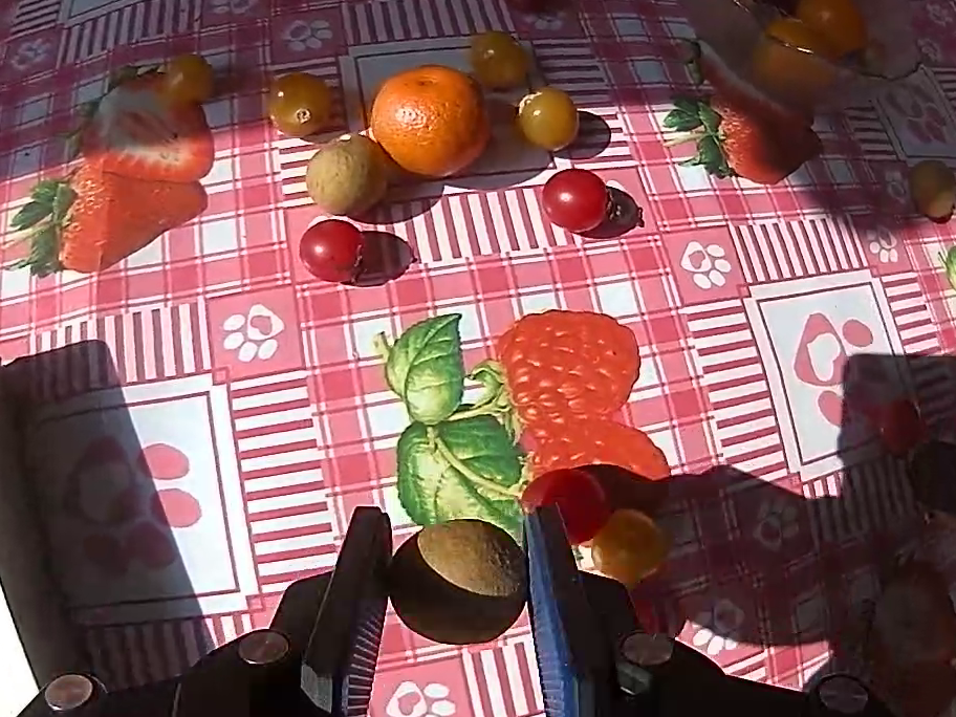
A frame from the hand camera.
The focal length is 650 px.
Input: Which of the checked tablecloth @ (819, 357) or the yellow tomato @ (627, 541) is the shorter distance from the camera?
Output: yellow tomato
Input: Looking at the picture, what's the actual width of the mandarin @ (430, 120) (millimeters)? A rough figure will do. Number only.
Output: 37
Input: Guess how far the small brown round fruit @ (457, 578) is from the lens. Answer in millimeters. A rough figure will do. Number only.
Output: 108
